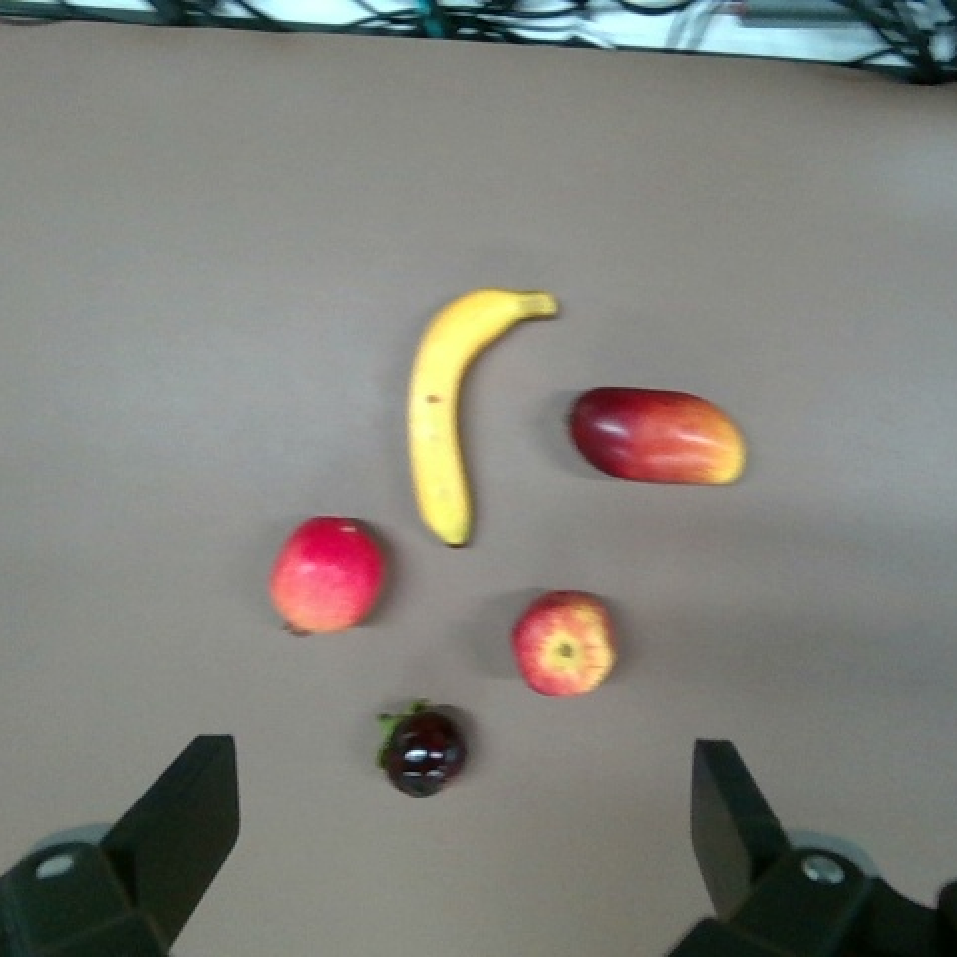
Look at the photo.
Based on this wrist cam shot, is the small dark fruit at (423, 748) left of where the TCP is now?
yes
How far must the fingertips go to be at the banana at (477, 318)? I need it in inches.
16.5
How far apart sideways are the gripper tips and the oblong red-and-yellow mango-like fruit at (662, 437), and in what direction? I need it in inches.
right: 4.3
How far is the red-and-yellow apple at (561, 638) from my fingertips? I need it in inches.
14.1
how much further does the gripper need to advance to be level with the oblong red-and-yellow mango-like fruit at (662, 437)
I need it in inches.
14.2
State the up/down offset of the oblong red-and-yellow mango-like fruit at (662, 437) from the gripper's pointing line in the gripper frame. I need it in inches.
up: 2.5
